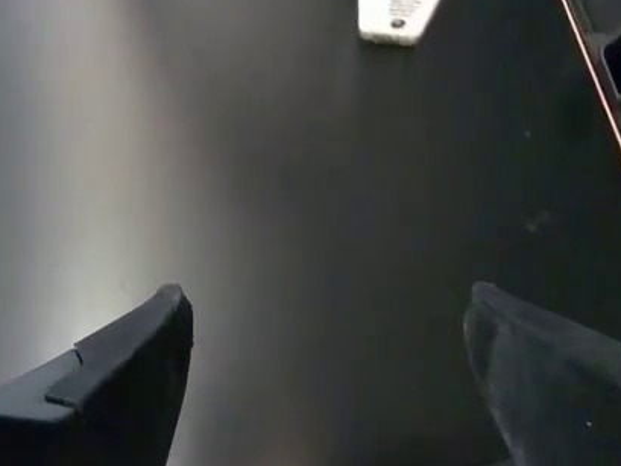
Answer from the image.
- Please estimate how far the spot at pixel (249, 246) lies from the spot at pixel (299, 337). I need it in cm.
- 5.7 centimeters
- Is the spot at pixel (72, 377) less than 3 centimeters away from where the picture was taken? (yes/no)
- No
- Which has more distance from the camera: the spot at pixel (3, 368) or the spot at pixel (25, 410)?
- The spot at pixel (3, 368)
- What's the distance from my viewpoint to the spot at pixel (299, 337) in cm?
- 26.2 centimeters
